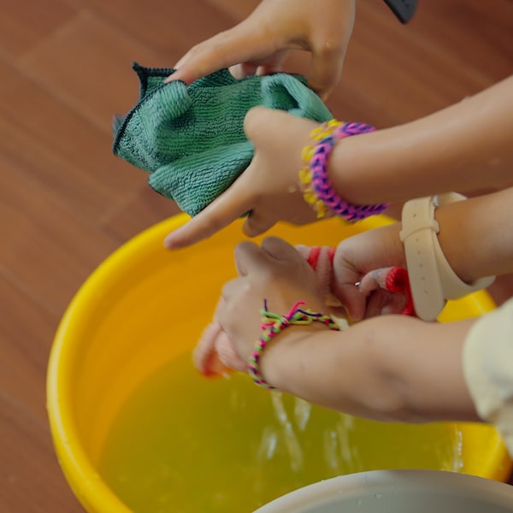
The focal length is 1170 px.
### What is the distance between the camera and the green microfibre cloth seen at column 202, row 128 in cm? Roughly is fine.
84 centimeters

